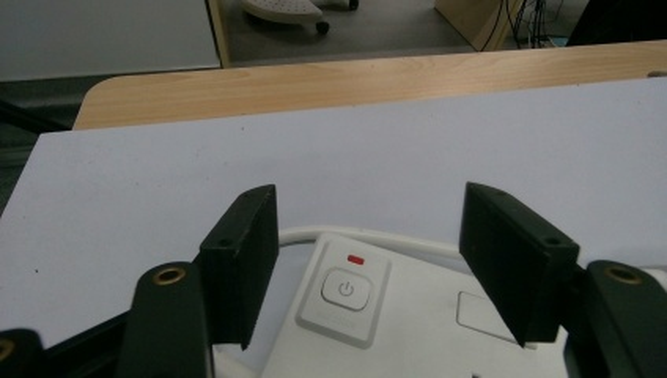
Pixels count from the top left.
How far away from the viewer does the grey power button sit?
It's about 13.2 cm away.

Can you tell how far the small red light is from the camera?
The depth is 14.1 cm.

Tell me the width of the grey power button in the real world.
I'd put it at 1.8 cm.

